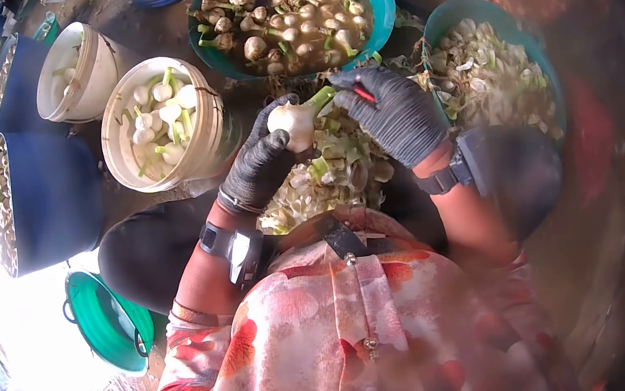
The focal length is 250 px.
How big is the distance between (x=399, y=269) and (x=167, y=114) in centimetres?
53.2

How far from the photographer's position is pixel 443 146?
0.247m

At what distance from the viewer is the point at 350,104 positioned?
26.4 centimetres

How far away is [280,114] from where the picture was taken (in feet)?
0.917

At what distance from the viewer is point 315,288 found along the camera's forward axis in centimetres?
21.6

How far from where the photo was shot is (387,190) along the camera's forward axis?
0.632 m

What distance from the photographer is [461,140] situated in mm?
216

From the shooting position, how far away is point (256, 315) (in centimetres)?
20.7

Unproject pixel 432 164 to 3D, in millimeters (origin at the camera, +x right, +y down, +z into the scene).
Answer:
(128, -33, 249)

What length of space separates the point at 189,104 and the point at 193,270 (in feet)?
1.254

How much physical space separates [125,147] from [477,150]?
0.691 meters

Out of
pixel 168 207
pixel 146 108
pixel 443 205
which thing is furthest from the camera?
pixel 146 108

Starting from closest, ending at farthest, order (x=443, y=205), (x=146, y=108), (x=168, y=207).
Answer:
(x=443, y=205) < (x=168, y=207) < (x=146, y=108)

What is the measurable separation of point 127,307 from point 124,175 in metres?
0.575

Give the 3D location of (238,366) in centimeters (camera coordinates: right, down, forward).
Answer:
(-5.7, 13.9, 16.6)

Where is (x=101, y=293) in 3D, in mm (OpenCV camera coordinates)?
(-1029, 489, 858)

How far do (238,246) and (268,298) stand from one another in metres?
0.085

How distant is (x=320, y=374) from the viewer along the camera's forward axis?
0.149m

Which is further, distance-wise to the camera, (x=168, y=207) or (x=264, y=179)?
(x=168, y=207)

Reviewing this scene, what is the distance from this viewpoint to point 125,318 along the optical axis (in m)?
0.843

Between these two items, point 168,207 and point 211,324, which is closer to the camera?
point 211,324

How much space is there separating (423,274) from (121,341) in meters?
1.378
